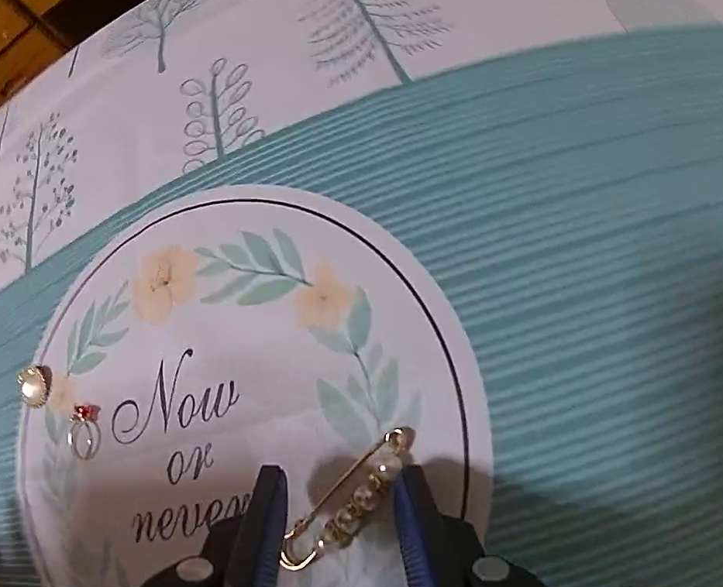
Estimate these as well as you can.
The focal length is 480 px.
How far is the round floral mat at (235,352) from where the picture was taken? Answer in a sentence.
The depth is 6.0 inches.
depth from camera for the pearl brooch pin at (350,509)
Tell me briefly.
4.9 inches, roughly.
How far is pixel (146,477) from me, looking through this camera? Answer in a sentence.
It's 5.8 inches away.
